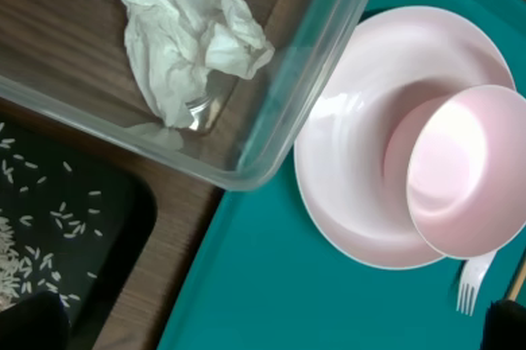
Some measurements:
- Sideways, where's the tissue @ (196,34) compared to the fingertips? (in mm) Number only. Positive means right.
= -47
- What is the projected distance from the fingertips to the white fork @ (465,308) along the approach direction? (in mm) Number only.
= 205
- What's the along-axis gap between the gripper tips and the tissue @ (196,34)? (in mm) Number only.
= 194
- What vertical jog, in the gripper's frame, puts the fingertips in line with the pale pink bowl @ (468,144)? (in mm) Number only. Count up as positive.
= -67
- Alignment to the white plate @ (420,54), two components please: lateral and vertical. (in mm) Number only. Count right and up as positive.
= [+104, +3]
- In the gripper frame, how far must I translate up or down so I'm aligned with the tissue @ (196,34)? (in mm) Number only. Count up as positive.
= +26
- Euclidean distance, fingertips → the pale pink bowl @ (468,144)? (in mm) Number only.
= 293
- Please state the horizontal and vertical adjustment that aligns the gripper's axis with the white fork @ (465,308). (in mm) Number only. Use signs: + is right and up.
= [+160, -202]
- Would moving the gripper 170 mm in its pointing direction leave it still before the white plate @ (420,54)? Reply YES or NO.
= YES
